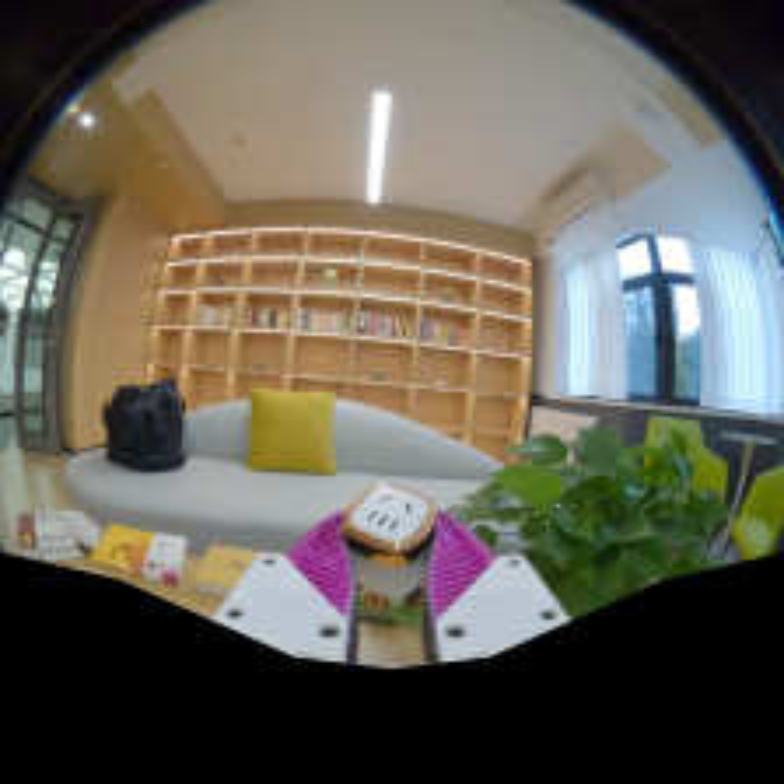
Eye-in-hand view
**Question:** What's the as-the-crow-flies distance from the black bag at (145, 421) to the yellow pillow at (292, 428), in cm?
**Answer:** 63.8 centimetres.

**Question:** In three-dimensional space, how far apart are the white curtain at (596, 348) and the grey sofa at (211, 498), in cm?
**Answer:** 302.3 centimetres.

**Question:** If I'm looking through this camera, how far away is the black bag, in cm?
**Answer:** 82.3 centimetres.

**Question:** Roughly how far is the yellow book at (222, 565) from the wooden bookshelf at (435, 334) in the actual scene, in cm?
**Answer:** 272.7 centimetres.

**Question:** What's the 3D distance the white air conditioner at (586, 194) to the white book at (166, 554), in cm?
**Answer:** 290.0 centimetres.

